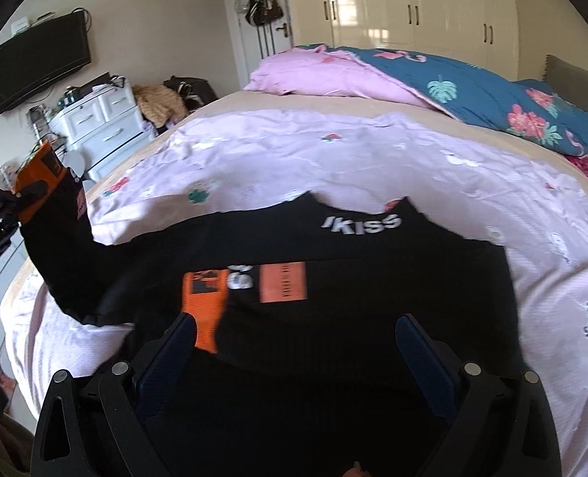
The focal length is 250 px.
**Question:** What distance is there between the bed located at column 338, row 165 and the black sweater located at column 379, row 306 (centimeters)?
**Answer:** 27.8 cm.

**Question:** Camera-to-bed located at column 338, row 165 range (centimeters)?
**Answer:** 41.0 cm.

**Question:** Please report the distance between the lens and the spot at column 324, row 247. Report lengths in centimeters.
**Answer:** 26.8 cm.

**Question:** does the camera sit more than 30 cm from the black sweater located at column 379, row 306
Reply YES or NO.
**Answer:** NO.

**Question:** distance camera the spot at column 148, row 79
Report lengths in centimeters.
**Answer:** 153.4 cm.

**Question:** how far behind the spot at column 446, row 215, depth-wise, is the spot at column 140, row 69 (centimeters)?
**Answer:** 111.0 cm.

**Question:** How far is the spot at column 202, row 128 from me, looking through this camera (centimeters)?
**Answer:** 59.6 cm.

